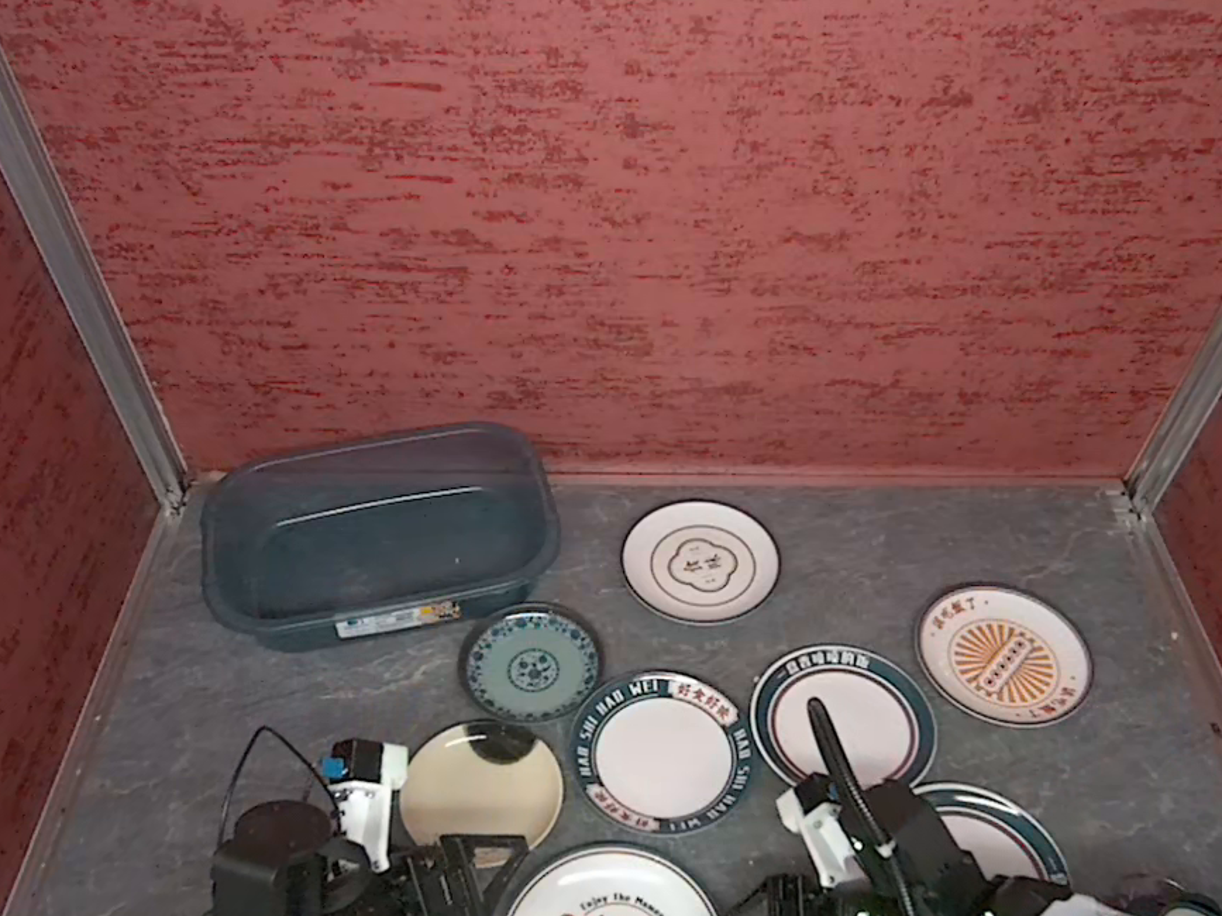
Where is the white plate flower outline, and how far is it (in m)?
(701, 561), 1.162 m
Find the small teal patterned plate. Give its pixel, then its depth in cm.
(529, 661), 107.5 cm
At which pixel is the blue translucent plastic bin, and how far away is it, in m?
(300, 546), 1.184 m
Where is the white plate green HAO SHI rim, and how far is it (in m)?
(654, 753), 1.004 m
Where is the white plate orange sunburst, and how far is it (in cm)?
(1008, 654), 108.4 cm
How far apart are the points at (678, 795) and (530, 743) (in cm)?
15.2
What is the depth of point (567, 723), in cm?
100.6
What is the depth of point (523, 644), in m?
1.09
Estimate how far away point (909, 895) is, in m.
0.68
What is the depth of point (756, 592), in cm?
113.2
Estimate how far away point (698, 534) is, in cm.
119.1
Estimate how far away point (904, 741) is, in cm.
100.8
